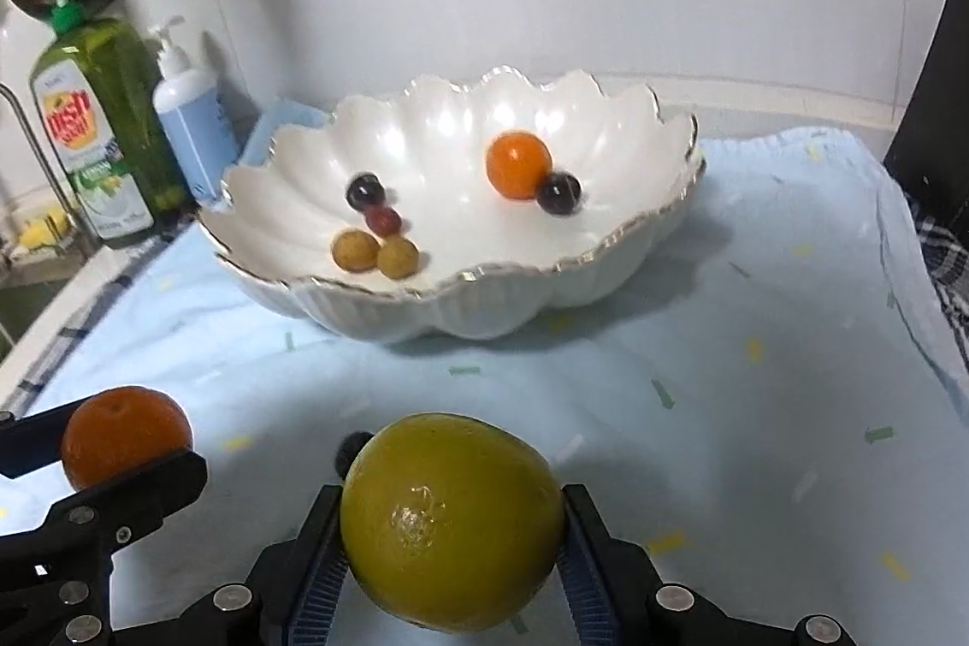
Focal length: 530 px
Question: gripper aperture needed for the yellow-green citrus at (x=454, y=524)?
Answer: 1.7 in

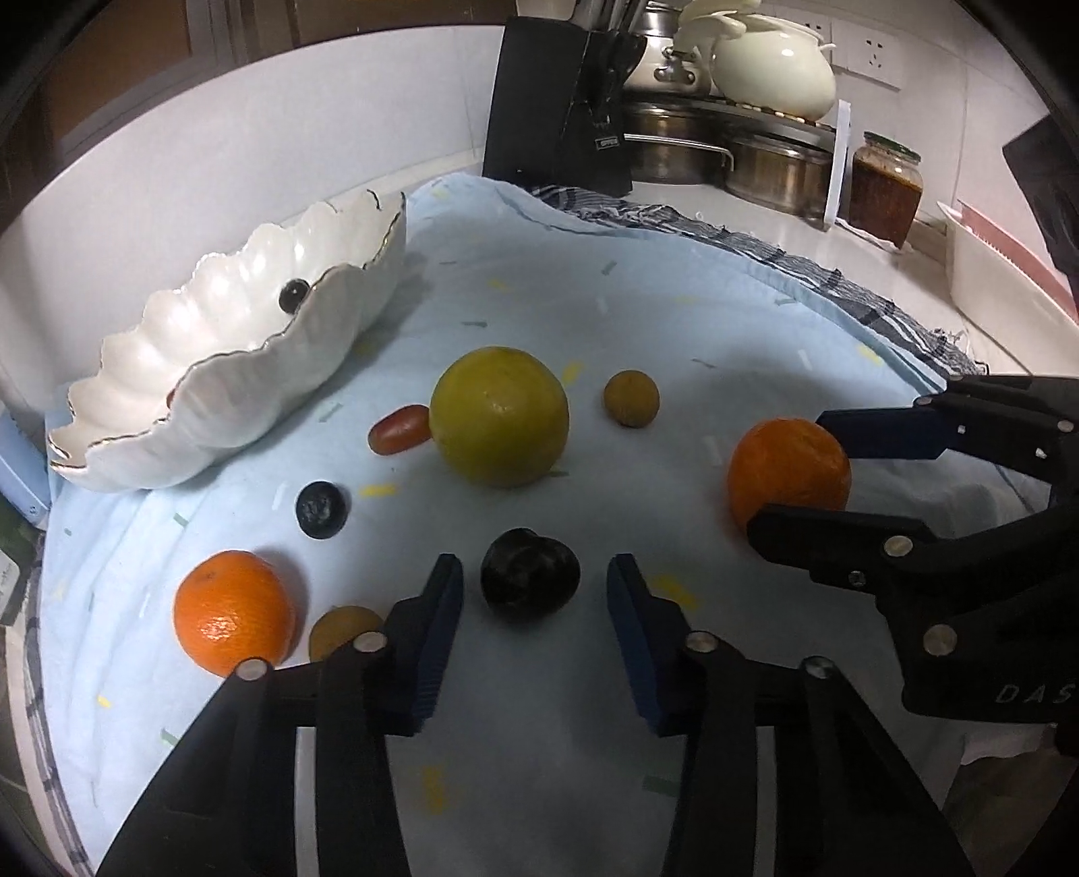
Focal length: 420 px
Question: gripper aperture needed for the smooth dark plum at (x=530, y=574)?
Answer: 1.1 in

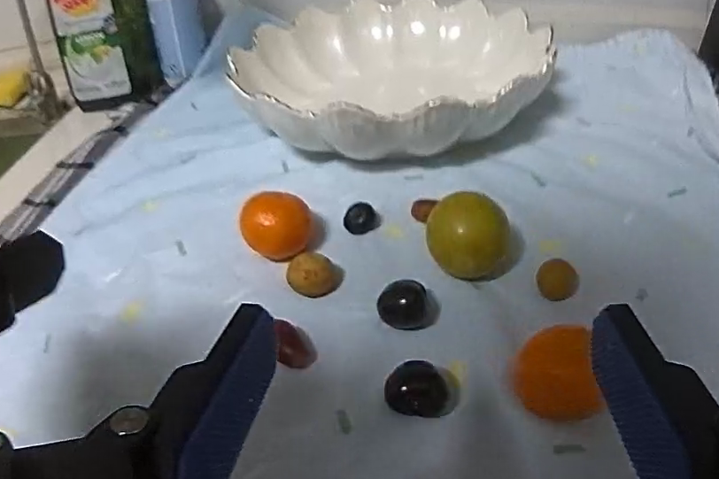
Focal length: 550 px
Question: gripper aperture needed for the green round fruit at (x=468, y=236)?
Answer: 1.9 in

